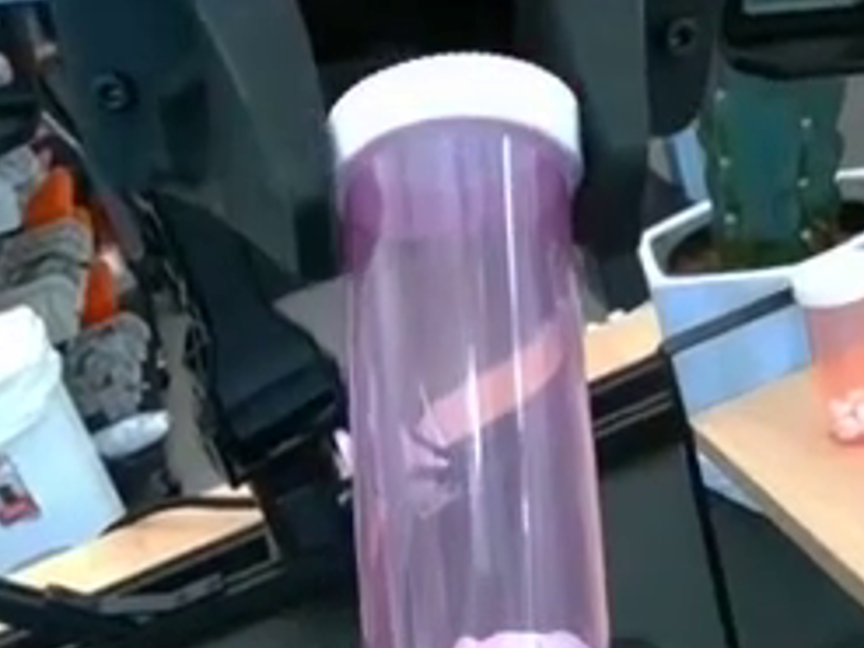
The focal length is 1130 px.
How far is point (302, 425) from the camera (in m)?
0.663
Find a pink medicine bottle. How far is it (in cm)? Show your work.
Location: (459, 120)
Edges: (351, 415), (585, 400)
Size in the image = sqrt((585 - 351)^2 + (415 - 400)^2) = 234 px
True size: about 2.2 cm
Depth = focal length * true size / size in the image = 1130 * 2.2 / 234 = 10.6 cm
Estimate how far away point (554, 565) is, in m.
0.101
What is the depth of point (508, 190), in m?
0.108
